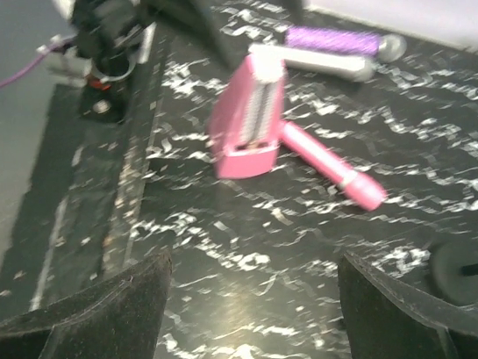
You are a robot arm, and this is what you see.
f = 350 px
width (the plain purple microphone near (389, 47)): 4.4 cm
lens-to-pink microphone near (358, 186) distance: 55.4 cm
